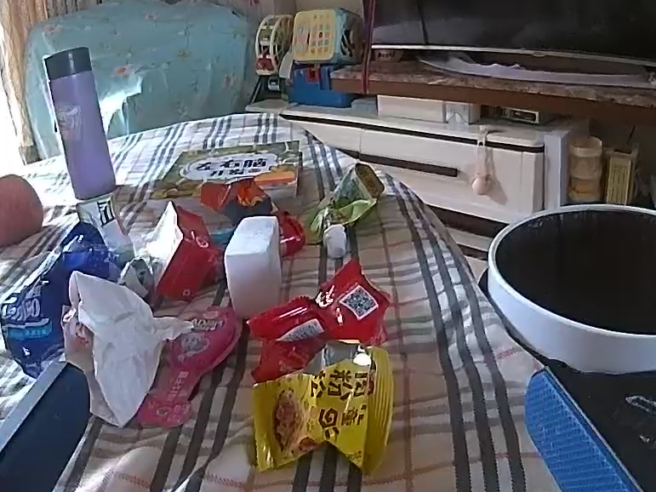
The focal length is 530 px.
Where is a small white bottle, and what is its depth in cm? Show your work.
Position in the image: (252, 250)
Endpoints: (224, 269), (281, 265)
Apparent size = √((281 - 224)² + (269 - 265)²) = 57 px
Real size ≈ 3.9 cm
Distance = focal length · real size / apparent size = 530 · 3.9 / 57 = 36.3 cm
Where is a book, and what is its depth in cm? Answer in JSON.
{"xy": [276, 163], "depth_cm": 60.2}
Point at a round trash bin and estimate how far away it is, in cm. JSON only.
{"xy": [597, 285], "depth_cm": 39.5}
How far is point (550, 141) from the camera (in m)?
1.177
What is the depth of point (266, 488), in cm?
22.3
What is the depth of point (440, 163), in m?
1.402
